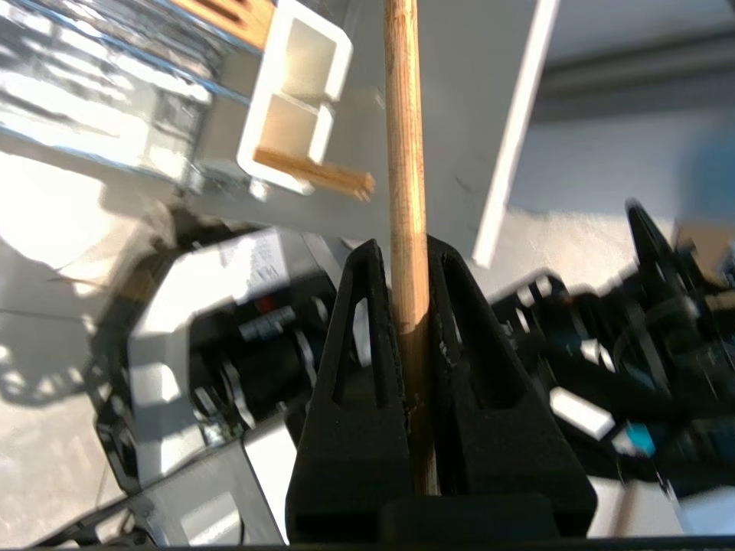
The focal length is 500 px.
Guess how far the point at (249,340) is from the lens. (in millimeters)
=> Approx. 850mm
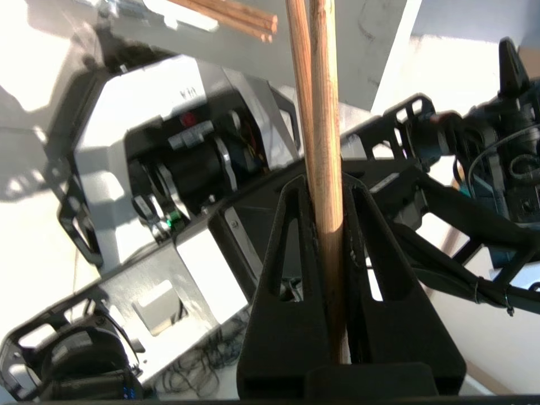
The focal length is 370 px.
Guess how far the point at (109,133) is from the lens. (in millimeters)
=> Approx. 676mm
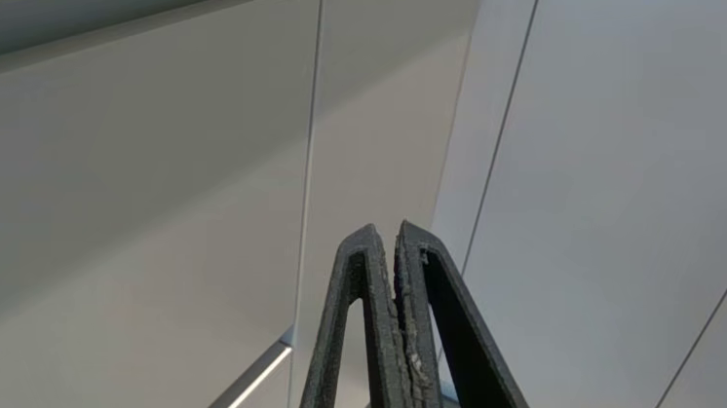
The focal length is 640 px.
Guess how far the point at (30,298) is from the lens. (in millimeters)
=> Approx. 305mm
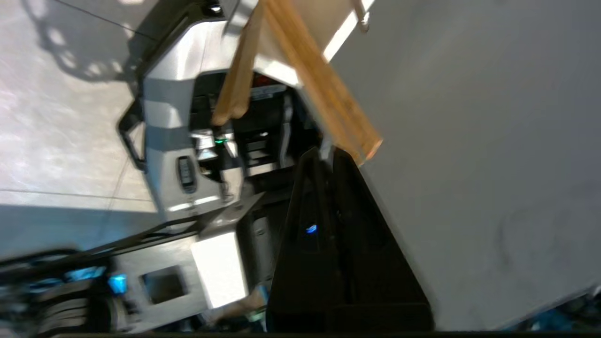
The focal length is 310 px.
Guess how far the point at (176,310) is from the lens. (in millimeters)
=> Approx. 439mm
